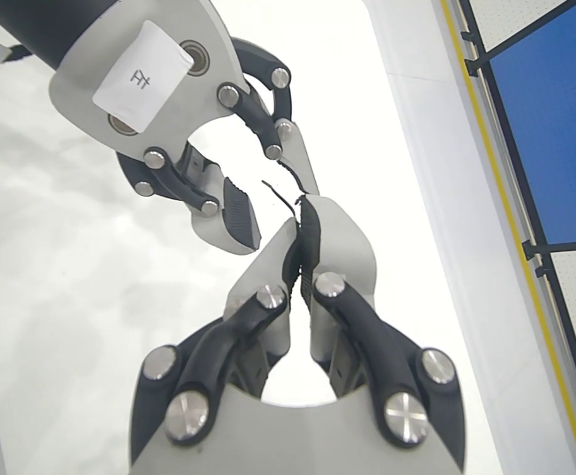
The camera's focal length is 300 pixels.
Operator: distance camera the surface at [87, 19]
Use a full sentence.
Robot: Relative to the camera, the surface at [87, 19] sits at a depth of 9 cm.
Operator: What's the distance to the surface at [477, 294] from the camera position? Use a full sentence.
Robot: The estimated depth of the surface at [477, 294] from the camera is 158 cm.
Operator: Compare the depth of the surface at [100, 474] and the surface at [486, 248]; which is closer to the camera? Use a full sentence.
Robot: Between the surface at [100, 474] and the surface at [486, 248], the one more in the foreground is the surface at [100, 474].
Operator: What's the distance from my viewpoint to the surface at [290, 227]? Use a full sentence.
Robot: Along the camera's viewing axis, the surface at [290, 227] is 12 cm out.
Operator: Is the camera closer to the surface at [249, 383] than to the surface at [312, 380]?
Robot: yes
